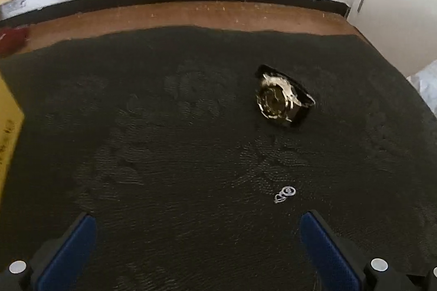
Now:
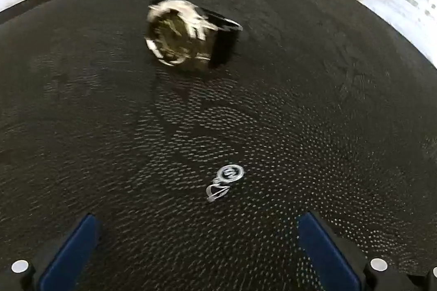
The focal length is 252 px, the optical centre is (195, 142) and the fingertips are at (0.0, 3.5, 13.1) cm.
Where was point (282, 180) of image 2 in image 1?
[314, 202]
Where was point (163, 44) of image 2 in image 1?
[265, 102]
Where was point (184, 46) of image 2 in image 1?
[279, 109]
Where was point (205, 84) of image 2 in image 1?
[285, 135]
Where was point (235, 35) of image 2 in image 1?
[310, 108]
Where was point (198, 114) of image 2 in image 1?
[278, 153]
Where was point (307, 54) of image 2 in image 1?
[353, 126]
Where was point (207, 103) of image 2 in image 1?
[284, 148]
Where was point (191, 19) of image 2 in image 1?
[288, 95]
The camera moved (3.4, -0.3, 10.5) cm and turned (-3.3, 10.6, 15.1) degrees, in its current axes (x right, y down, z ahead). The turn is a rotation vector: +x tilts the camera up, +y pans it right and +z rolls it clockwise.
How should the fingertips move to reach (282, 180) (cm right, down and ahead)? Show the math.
Same point in image 1: (314, 202)
Lens distortion: too large to triangulate
Depth by eye ≈ 13.2 cm
Right of the camera ≈ 4.8 cm
Down from the camera ≈ 2.1 cm
From the fingertips = (right, down, depth) − fingertips = (4.8, 2.1, 13.2) − (0.0, 3.5, 13.1) = (4.8, -1.4, 0.1) cm
Between the fingers? maybe
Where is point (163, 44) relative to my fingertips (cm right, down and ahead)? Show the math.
Same point in image 1: (265, 102)
Lens distortion: too large to triangulate
Depth by eye ≈ 16.1 cm
Right of the camera ≈ -2.2 cm
Down from the camera ≈ -6.7 cm
From the fingertips = (right, down, depth) − fingertips = (-2.2, -6.7, 16.1) − (0.0, 3.5, 13.1) = (-2.2, -10.2, 3.0) cm
Between the fingers? no
